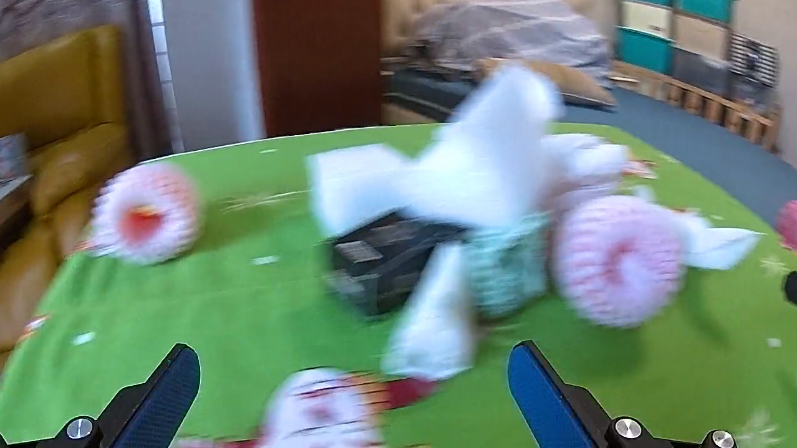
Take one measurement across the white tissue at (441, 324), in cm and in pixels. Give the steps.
Actual span: about 6.2 cm
Endpoints: (420, 379), (465, 266)
Span in pixels = sqrt((465 - 420)^2 + (379 - 266)^2) = 122 px
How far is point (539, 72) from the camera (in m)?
1.260
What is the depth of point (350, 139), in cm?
48.9
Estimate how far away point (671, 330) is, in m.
0.185
